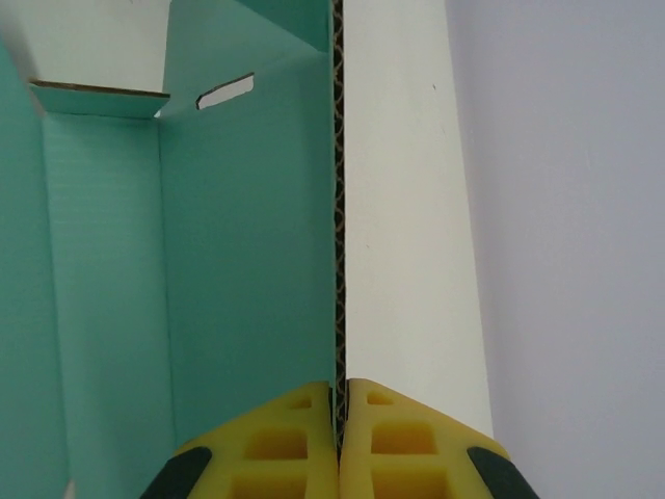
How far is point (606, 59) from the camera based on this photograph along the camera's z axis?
0.387 metres

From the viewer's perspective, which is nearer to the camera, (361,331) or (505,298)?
(361,331)

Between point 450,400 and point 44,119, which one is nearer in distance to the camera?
point 44,119

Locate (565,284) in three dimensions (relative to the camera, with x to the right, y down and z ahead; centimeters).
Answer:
(24.9, 3.8, 43.4)

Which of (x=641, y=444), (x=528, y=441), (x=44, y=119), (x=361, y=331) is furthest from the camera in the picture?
(x=528, y=441)

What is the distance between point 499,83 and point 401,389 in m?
0.344

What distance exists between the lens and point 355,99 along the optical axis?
32.1 centimetres

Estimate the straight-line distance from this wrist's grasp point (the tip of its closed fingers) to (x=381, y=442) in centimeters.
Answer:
2.3

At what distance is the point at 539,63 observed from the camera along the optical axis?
0.421m

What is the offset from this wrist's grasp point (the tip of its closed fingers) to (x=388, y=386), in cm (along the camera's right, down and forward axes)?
(4.3, 7.8, 24.4)

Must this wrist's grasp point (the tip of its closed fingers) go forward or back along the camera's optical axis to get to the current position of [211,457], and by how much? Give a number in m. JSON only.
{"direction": "back", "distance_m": 0.032}

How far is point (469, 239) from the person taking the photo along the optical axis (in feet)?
1.570

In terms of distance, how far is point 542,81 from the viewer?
42.1 cm

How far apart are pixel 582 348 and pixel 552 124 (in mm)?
239

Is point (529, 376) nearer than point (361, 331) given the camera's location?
No

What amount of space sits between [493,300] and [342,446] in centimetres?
46.1

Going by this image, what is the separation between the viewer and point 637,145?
380mm

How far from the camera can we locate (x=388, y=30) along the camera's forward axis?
36.3cm

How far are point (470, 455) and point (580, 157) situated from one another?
437 mm

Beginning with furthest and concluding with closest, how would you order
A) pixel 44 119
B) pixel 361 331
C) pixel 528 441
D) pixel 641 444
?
pixel 528 441, pixel 641 444, pixel 361 331, pixel 44 119

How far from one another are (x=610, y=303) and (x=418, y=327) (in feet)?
0.673

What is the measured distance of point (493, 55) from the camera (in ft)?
1.465

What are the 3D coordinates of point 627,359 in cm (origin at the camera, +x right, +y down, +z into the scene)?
(29.3, 11.0, 40.3)

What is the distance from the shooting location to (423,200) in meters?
0.398

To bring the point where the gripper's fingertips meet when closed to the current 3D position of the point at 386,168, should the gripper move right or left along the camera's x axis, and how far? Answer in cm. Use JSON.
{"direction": "right", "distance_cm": 4.3}

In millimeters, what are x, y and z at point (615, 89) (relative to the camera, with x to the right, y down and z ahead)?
(269, -153, 385)

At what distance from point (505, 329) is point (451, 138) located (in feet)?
0.756
